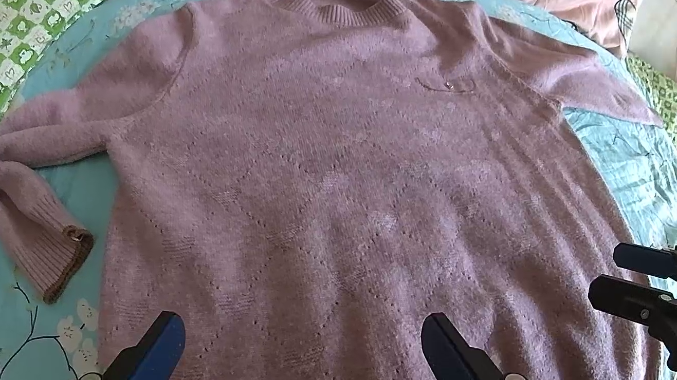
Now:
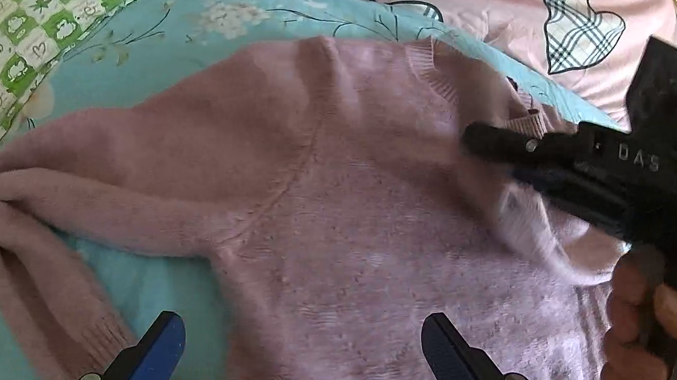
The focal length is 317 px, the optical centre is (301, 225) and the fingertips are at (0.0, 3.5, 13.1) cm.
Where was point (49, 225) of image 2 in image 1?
[22, 162]
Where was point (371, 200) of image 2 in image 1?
[224, 88]
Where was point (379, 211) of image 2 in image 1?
[229, 93]
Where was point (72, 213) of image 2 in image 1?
[33, 144]
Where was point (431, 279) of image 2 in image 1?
[274, 125]
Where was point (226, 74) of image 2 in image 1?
[126, 46]
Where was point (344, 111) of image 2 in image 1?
[204, 43]
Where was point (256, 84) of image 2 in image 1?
[143, 45]
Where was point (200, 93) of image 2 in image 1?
[111, 63]
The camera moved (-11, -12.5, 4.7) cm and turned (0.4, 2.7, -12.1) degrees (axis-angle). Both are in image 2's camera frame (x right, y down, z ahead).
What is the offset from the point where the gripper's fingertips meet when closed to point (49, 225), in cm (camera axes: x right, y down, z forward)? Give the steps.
In image 1: (22, 162)
Lens distortion: too large to triangulate
Estimated depth ≈ 16.8 cm
Right of the camera ≈ -17.5 cm
Down from the camera ≈ 0.0 cm
Offset = (right, down, depth) - fingertips = (-17.5, 0.0, 16.8) - (0.0, 3.5, 13.1) = (-17.5, -3.5, 3.7) cm
Between the fingers? no
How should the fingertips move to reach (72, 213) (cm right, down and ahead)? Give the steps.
In image 1: (33, 144)
Lens distortion: too large to triangulate
Estimated depth ≈ 16.7 cm
Right of the camera ≈ -15.0 cm
Down from the camera ≈ -0.8 cm
Offset = (right, down, depth) - fingertips = (-15.0, -0.8, 16.7) - (0.0, 3.5, 13.1) = (-15.0, -4.3, 3.6) cm
Between the fingers? no
